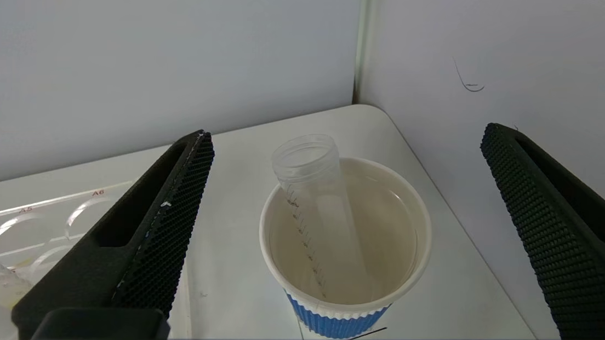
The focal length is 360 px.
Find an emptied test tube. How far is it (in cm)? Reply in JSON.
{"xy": [317, 207], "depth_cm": 17.3}
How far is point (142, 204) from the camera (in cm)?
9.3
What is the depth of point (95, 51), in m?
0.26
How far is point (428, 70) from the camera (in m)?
0.25
